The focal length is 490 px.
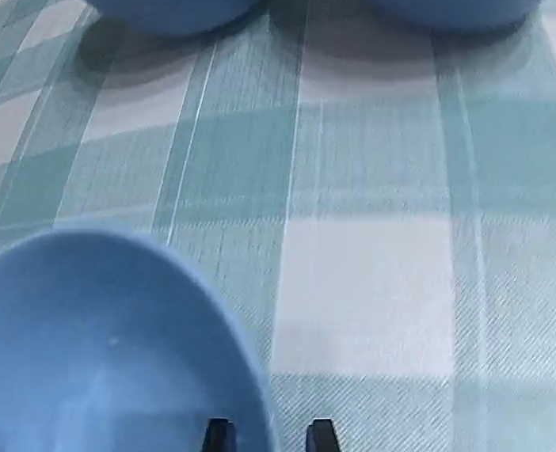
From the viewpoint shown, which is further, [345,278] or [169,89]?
[169,89]

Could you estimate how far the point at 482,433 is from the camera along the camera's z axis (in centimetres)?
16.4

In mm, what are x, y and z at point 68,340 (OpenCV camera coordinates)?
(-89, 46, 188)

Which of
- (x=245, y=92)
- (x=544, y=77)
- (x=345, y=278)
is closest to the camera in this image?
(x=345, y=278)

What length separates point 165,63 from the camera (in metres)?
0.327

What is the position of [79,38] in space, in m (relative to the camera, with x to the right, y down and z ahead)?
(-0.174, -0.177, 0.392)

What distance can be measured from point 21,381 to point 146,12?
0.220 metres

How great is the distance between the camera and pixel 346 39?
28.6 centimetres

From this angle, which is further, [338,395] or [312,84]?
[312,84]

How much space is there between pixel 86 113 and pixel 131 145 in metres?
0.066

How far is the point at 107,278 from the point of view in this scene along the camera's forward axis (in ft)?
0.557

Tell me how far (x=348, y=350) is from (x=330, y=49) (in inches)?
7.26

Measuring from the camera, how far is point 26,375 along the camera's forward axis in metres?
0.185

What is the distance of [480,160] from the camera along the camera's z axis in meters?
0.221

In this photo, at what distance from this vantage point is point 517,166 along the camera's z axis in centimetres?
21.4

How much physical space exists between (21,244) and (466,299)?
0.178 metres

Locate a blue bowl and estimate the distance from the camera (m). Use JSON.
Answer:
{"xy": [88, 402], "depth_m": 0.194}

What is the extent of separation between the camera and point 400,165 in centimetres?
23.2
